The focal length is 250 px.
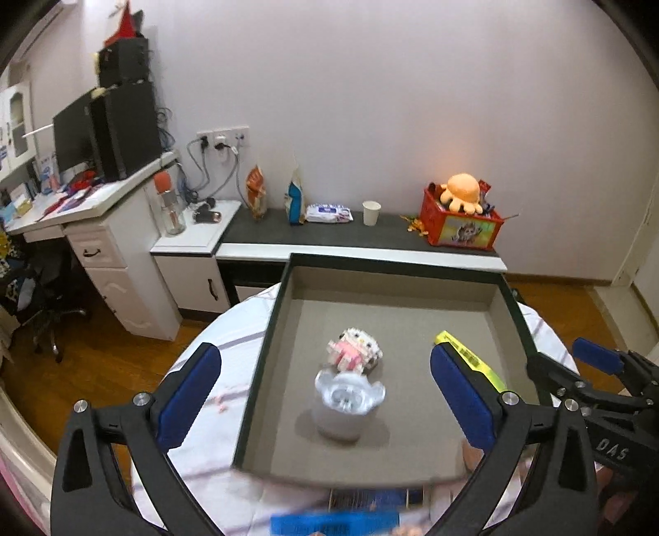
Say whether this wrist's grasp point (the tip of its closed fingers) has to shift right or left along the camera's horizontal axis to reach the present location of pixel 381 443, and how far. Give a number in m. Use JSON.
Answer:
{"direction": "right", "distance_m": 0.053}

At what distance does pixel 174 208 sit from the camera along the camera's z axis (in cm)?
86.0

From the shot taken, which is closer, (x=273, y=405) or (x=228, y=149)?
(x=273, y=405)

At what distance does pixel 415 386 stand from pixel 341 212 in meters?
0.920

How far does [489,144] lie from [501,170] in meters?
0.155

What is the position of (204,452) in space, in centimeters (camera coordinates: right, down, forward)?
(-10.9, 16.5, 17.0)

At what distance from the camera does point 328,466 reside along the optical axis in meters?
0.171

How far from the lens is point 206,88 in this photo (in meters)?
0.771

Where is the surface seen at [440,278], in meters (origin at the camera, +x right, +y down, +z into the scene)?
(0.148, 0.009, 0.295)

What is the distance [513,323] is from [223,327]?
0.351m

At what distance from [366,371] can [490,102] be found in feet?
3.881

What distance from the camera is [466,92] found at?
732 millimetres

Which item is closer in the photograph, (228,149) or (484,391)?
(484,391)

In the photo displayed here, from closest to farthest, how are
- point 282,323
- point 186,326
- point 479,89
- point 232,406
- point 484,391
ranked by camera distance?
point 484,391
point 232,406
point 282,323
point 479,89
point 186,326

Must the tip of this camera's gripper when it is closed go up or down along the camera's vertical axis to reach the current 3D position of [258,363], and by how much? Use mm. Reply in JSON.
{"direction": "down", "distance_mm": 39}

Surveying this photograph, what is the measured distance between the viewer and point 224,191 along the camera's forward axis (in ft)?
3.576

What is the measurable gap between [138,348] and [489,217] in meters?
1.708

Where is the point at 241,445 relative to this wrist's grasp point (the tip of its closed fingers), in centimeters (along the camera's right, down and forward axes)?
(-5.7, 8.7, 1.1)

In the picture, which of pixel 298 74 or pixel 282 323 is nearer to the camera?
pixel 282 323

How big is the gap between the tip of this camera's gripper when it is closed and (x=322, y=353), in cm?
13.9

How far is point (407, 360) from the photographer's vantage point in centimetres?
25.2

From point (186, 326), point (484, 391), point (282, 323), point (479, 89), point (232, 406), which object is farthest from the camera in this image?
point (186, 326)

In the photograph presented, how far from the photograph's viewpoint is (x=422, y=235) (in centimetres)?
101.5

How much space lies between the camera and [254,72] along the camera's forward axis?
74.5 centimetres

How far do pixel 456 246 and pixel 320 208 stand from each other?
0.614 meters

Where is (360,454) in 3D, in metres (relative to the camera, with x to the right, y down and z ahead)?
(0.033, 0.161, 0.179)

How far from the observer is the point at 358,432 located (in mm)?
181
